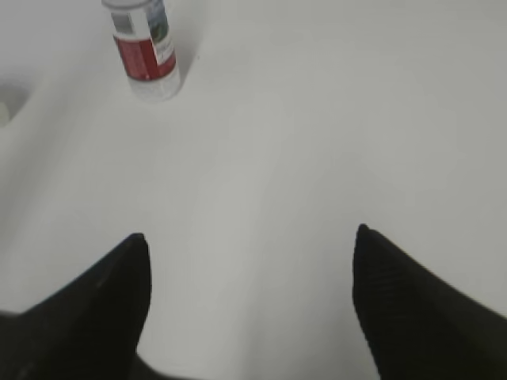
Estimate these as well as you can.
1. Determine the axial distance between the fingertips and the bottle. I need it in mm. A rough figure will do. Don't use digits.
Three hundred forty-four millimetres
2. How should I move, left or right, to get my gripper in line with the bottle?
Left
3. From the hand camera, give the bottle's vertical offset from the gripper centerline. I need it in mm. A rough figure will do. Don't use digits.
Up twenty-five millimetres
